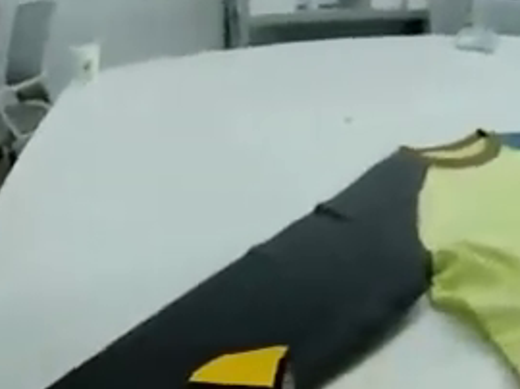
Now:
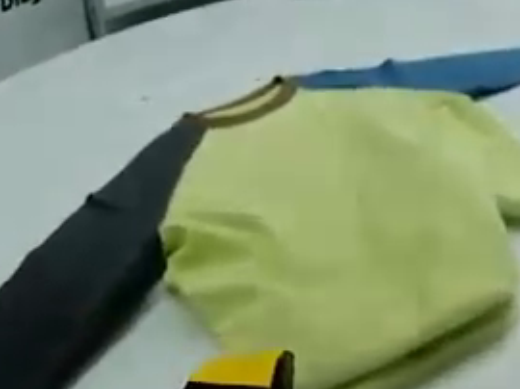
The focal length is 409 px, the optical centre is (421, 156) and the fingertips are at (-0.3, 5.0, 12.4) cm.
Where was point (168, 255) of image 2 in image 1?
[435, 274]
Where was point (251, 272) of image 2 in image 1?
[511, 297]
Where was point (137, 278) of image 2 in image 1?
[413, 291]
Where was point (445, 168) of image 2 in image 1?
out of view
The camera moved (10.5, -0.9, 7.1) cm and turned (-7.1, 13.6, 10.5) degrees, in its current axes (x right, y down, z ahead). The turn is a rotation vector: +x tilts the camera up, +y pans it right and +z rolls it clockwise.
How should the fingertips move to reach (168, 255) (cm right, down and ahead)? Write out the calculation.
Same point in image 1: (435, 274)
Lens distortion: too large to triangulate
Estimated depth ≈ 20.5 cm
Right of the camera ≈ -15.1 cm
Down from the camera ≈ 5.9 cm
From the fingertips = (right, down, depth) - fingertips = (-15.1, 5.9, 20.5) - (-0.3, 5.0, 12.4) = (-14.8, 0.9, 8.1) cm
Between the fingers? no
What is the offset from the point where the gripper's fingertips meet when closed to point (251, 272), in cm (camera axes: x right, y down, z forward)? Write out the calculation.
Same point in image 1: (511, 297)
Lens distortion: too large to triangulate
Estimated depth ≈ 20.6 cm
Right of the camera ≈ -9.4 cm
Down from the camera ≈ 6.4 cm
From the fingertips = (right, down, depth) - fingertips = (-9.4, 6.4, 20.6) - (-0.3, 5.0, 12.4) = (-9.1, 1.4, 8.2) cm
Between the fingers? no
